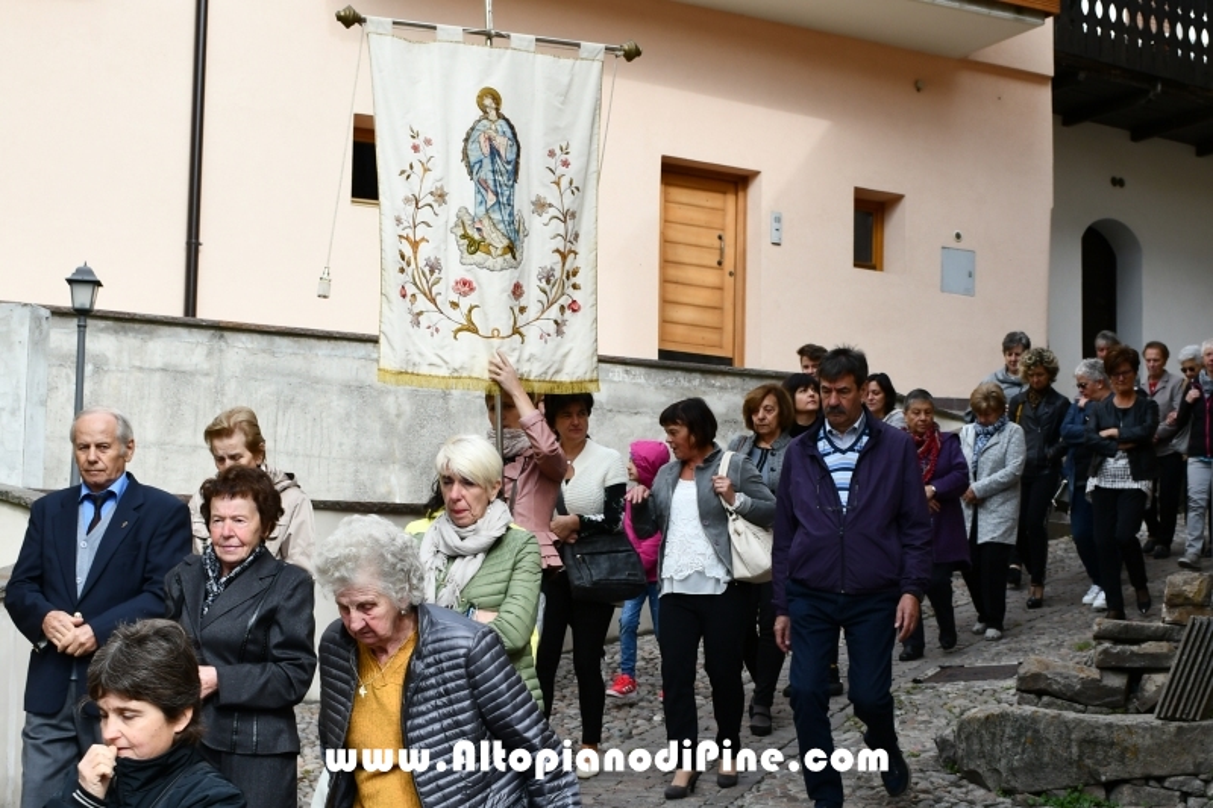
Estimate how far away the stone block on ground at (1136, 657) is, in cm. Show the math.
Edges: (1094, 657), (1175, 655)
Physical span ≈ 38.5 cm
Apparent span = √((1175 − 1094)² + (657 − 655)²) = 81 px
Focal length ≈ 1730 px
Distance = focal length × physical span ÷ apparent span = 1730 × 38.5 ÷ 81 = 822.3 cm
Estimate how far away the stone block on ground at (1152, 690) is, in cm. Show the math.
Edges: (1157, 672), (1139, 712)
Physical span ≈ 20.8 cm
Apparent span = √((1157 − 1139)² + (712 − 672)²) = 44 px
Distance = focal length × physical span ÷ apparent span = 1730 × 20.8 ÷ 44 = 817.8 cm
